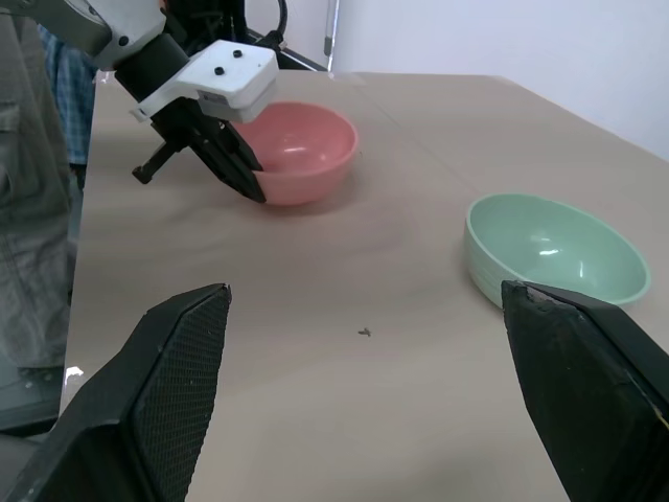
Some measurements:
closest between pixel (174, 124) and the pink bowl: Pixel (174, 124)
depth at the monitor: Not in view
